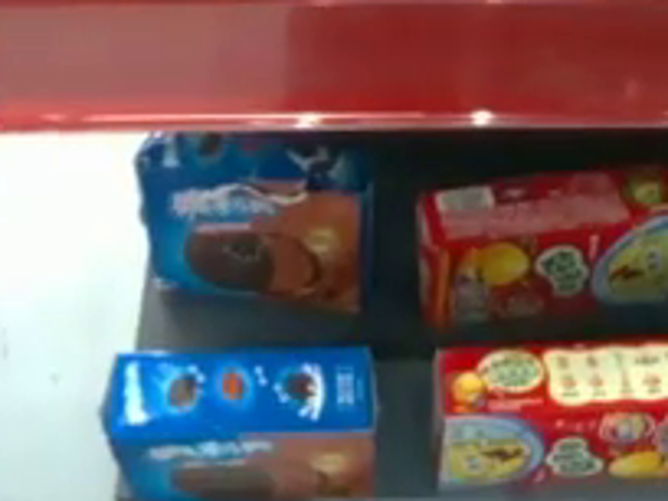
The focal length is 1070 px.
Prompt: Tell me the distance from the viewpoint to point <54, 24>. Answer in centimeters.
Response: 29.0 cm.

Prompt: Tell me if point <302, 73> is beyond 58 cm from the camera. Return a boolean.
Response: False

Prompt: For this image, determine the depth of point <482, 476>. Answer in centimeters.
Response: 61.3 cm.

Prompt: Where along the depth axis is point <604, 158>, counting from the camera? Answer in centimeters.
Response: 65.0 cm.

